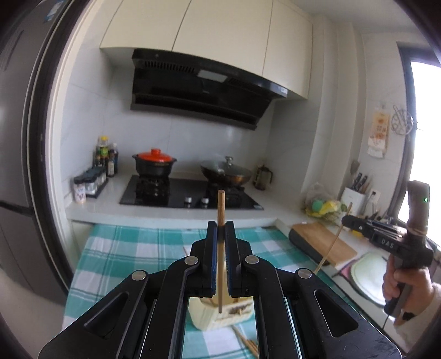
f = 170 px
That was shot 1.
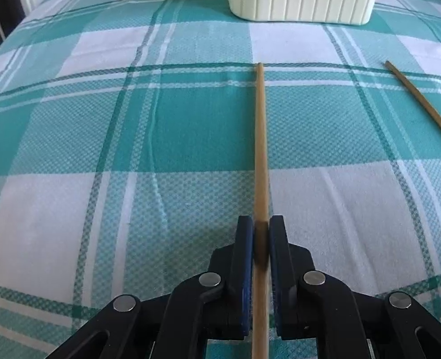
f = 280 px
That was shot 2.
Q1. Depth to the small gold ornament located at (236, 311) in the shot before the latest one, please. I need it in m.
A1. 0.286

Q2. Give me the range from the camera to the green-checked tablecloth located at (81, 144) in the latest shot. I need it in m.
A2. 0.164

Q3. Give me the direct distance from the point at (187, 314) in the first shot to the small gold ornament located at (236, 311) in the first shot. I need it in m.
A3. 0.138

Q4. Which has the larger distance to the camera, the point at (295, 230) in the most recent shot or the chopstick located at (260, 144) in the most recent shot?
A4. chopstick located at (260, 144) in the most recent shot

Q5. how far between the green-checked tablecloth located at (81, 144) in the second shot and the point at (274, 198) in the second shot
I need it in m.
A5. 0.126

